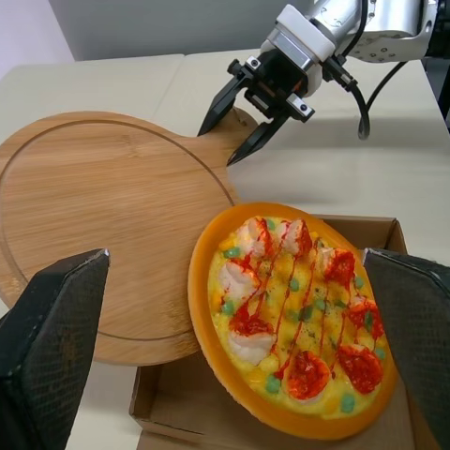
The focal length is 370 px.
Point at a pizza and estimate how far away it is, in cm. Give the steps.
Location: (295, 318)
Endpoints: (260, 215), (330, 419)
Apparent size = √((330 − 260)² + (419 − 215)²) = 216 px
Actual size ≈ 14.1 cm
Depth = focal length × actual size ÷ apparent size = 370 × 14.1 ÷ 216 = 24.2 cm
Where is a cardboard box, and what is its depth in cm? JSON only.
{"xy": [183, 410], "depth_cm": 26.2}
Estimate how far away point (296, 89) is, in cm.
31.7
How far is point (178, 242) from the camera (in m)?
0.27
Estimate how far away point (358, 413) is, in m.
0.23
